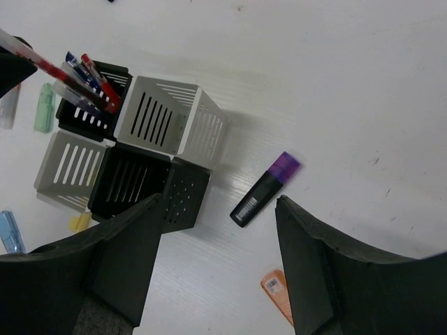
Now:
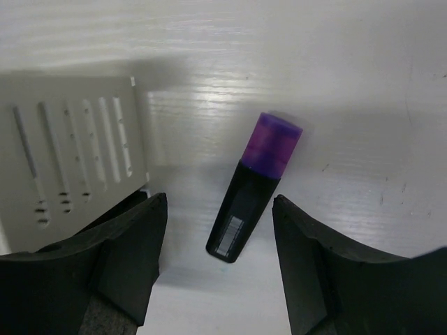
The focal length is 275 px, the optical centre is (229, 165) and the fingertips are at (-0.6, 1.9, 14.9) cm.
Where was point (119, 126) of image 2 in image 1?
[212, 138]
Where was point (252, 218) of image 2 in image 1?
[263, 201]
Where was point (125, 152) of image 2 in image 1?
[208, 151]
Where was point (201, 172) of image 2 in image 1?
[243, 173]
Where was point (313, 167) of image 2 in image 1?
[301, 187]
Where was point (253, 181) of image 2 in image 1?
[270, 181]
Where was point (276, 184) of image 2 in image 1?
[281, 187]
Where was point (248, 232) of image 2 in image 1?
[258, 209]
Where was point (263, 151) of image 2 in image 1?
[280, 168]
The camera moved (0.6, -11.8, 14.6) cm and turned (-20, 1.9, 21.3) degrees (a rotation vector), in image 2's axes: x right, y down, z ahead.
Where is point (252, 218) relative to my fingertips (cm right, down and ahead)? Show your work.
Same point in image 1: (263, 201)
Lens distortion: small
Corrected for the turn = (263, 201) rotated by (20, -1.9, -21.3) degrees = (247, 93)
Shift in y = 93 − 218 = -125 px
Pixels from centre = 93 − 165 = -72 px
Depth = (focal length × move down − pixels from centre × move ahead) ÷ shift = (275 × (-11.8) − (-72) × 14.6) ÷ (-125) = (-3245 − (-1051.2)) ÷ (-125) = -2193.8 ÷ (-125) = 17.6 cm
Right of the camera = (x − centre x) × depth ÷ focal length = (252 − 229) × 17.6 ÷ 275 = 1.5 cm
Down from the camera = (y − centre y) × depth ÷ focal length = (218 − 165) × 17.6 ÷ 275 = 3.4 cm
From the fingertips = (right, down, depth) − fingertips = (1.5, 3.4, 17.6) − (-0.6, 1.9, 14.9) = (2.1, 1.5, 2.7) cm
Between the fingers? no
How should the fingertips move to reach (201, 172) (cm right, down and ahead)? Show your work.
Same point in image 1: (243, 173)
Lens distortion: small
Corrected for the turn = (243, 173) rotated by (20, -1.9, -21.3) degrees = (218, 72)
Shift in y = 72 − 172 = -100 px
Pixels from centre = 72 − 165 = -93 px
Depth = (focal length × move down − pixels from centre × move ahead) ÷ shift = (275 × (-11.8) − (-93) × 14.6) ÷ (-100) = (-3245 − (-1357.8)) ÷ (-100) = -1887.2 ÷ (-100) = 18.9 cm
Right of the camera = (x − centre x) × depth ÷ focal length = (201 − 229) × 18.9 ÷ 275 = -1.9 cm
Down from the camera = (y − centre y) × depth ÷ focal length = (172 − 165) × 18.9 ÷ 275 = 0.5 cm
From the fingertips = (right, down, depth) − fingertips = (-1.9, 0.5, 18.9) − (-0.6, 1.9, 14.9) = (-1.3, -1.4, 4.0) cm
Between the fingers? no
